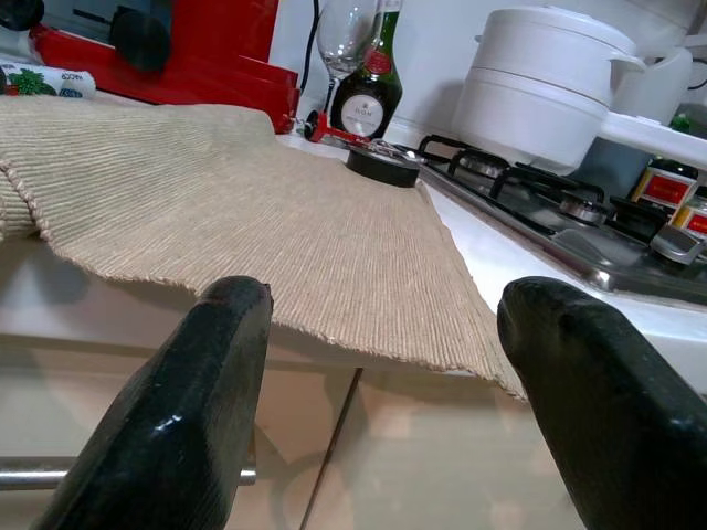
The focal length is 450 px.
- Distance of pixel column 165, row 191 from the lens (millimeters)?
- Around 188 mm.
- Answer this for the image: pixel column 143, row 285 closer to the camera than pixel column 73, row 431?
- Yes.
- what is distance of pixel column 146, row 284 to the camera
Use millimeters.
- Around 147 mm.
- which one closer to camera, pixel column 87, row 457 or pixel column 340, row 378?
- Pixel column 87, row 457.
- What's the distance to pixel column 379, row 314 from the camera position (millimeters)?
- Around 157 mm.
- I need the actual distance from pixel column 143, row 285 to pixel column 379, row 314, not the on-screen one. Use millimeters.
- Around 80 mm.
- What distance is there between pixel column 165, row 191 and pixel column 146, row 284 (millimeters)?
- Around 56 mm.
